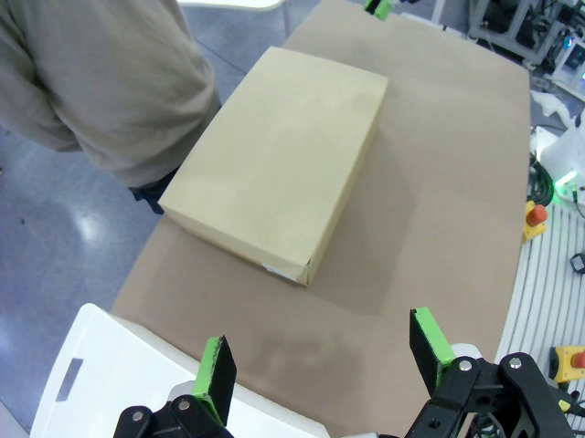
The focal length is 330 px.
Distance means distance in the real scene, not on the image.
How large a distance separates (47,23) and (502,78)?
0.931 metres

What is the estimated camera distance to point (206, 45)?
6.370 ft

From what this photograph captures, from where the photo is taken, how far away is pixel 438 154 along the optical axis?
566 millimetres

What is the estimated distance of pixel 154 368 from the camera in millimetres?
432

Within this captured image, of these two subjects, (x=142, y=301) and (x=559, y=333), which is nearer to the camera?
(x=142, y=301)

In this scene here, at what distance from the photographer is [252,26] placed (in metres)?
1.991

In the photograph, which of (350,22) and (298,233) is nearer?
(298,233)

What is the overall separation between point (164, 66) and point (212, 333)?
47.6cm

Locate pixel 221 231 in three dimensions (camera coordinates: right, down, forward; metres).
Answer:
(-0.087, 0.009, 0.399)

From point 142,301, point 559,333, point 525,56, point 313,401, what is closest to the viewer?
point 313,401

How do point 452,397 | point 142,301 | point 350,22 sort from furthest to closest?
point 350,22 → point 142,301 → point 452,397

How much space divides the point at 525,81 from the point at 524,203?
381mm

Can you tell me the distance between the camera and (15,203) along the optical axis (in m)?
1.650

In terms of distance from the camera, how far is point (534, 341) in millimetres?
551

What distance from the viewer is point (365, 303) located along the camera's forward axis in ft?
1.564

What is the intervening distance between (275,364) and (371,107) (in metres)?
0.402

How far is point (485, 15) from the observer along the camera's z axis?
69.55 inches

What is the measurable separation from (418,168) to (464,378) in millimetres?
526

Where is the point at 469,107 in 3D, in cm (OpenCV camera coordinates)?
(37.7, -25.0, 60.9)

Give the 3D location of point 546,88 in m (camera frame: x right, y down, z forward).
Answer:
(1.795, -0.959, 1.716)

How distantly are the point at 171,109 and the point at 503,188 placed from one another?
66.2 cm

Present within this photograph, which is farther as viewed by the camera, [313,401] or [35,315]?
[35,315]

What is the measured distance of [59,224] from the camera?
1.580m
